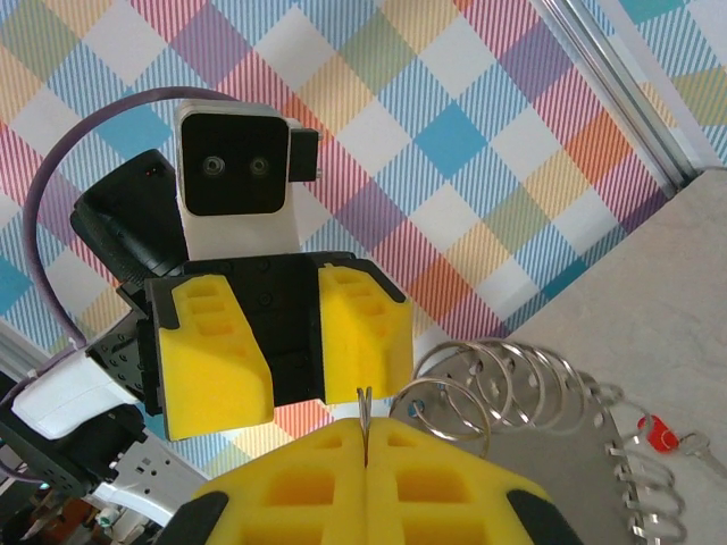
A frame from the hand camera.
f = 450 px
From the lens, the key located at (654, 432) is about 0.435 m away.
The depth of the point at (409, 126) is 0.700 m.
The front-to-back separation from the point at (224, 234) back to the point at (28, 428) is 0.215 m.
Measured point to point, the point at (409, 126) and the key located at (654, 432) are 0.515 m apart.
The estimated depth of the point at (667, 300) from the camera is 0.551 m.
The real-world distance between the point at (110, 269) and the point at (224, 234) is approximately 0.112 m.
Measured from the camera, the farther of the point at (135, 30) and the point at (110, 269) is the point at (135, 30).
